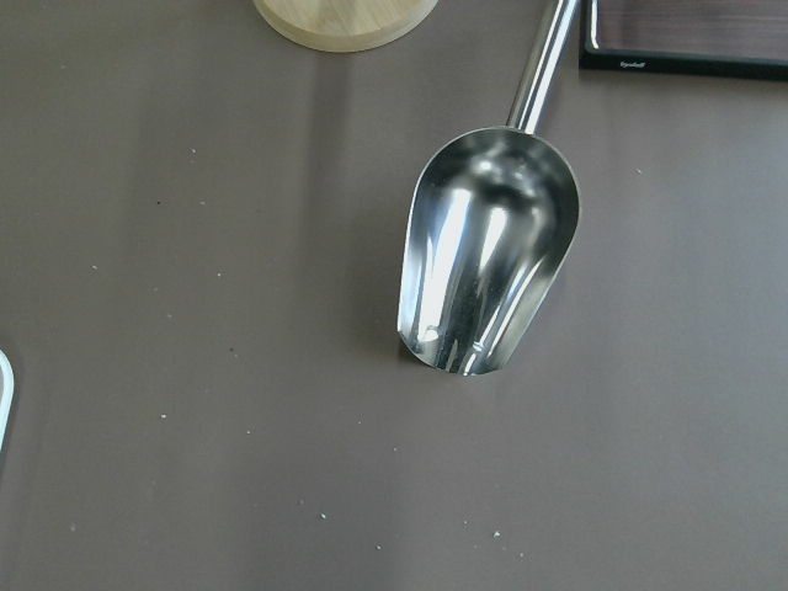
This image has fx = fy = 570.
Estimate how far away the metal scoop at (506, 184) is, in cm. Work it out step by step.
Physical span ≈ 9.0 cm
Edge pixels: (437, 153), (577, 216)
Span in the image = √((577 - 437)² + (216 - 153)²) = 154 px
Distance = focal length · physical span / span in the image = 570 · 9.0 / 154 = 33.3 cm
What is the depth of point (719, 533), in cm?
32.7
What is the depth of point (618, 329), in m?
0.354
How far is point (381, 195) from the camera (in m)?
0.382
